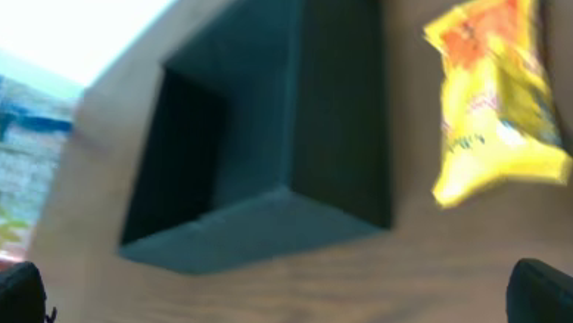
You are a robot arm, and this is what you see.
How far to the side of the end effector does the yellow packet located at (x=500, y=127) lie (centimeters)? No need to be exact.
10 cm to the right.
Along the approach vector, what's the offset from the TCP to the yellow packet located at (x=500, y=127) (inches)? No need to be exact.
5 in.
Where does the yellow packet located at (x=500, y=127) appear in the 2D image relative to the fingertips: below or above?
Above.
